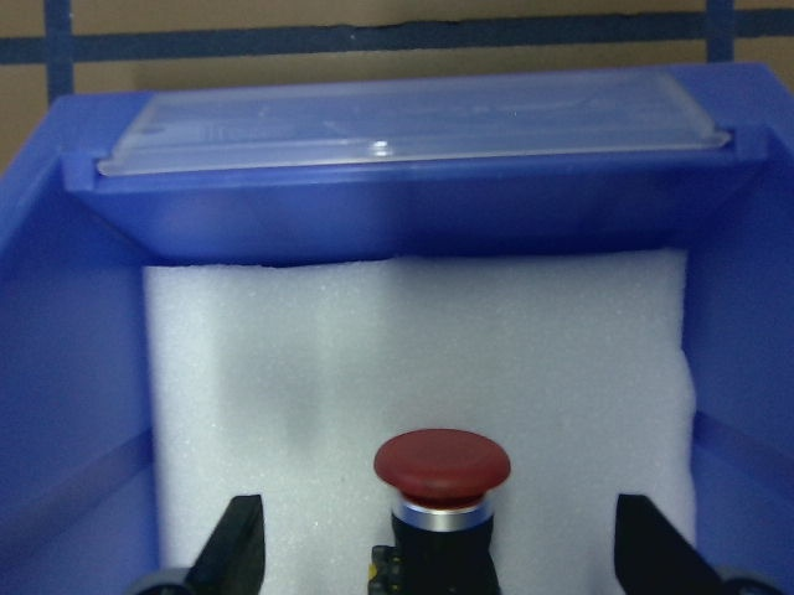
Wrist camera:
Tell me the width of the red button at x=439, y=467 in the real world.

3.7 centimeters, roughly.

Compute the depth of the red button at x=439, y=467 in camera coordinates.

Its depth is about 15.3 centimeters.

